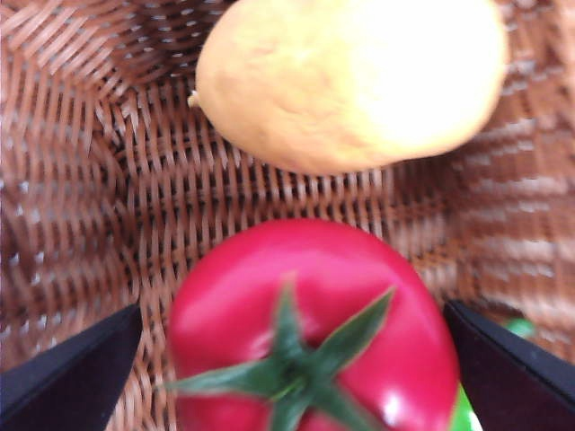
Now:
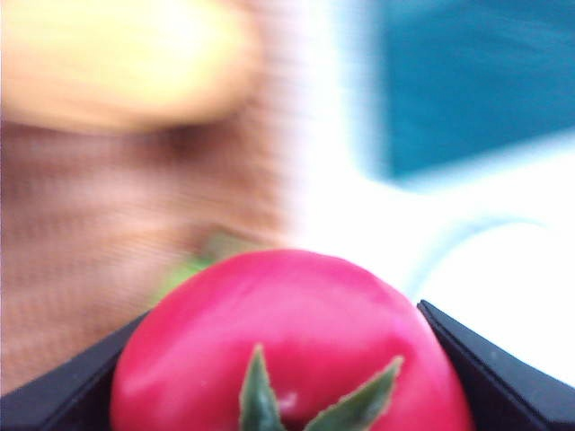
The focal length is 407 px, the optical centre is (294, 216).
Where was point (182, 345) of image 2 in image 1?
moved
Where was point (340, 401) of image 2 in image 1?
moved
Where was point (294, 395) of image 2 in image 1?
moved
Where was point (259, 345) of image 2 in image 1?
moved
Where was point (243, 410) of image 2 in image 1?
moved
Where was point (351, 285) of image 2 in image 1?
moved
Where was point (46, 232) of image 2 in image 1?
hidden
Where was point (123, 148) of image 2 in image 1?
[338, 191]
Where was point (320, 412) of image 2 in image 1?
moved
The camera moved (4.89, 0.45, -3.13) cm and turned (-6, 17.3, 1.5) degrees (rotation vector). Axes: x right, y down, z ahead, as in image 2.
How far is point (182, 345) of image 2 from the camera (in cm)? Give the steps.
In image 1: it moved, so can't triangulate
Estimated depth ~ 8.2 cm
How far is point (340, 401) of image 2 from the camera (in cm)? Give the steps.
In image 1: it moved, so can't triangulate
Estimated depth ~ 7.5 cm
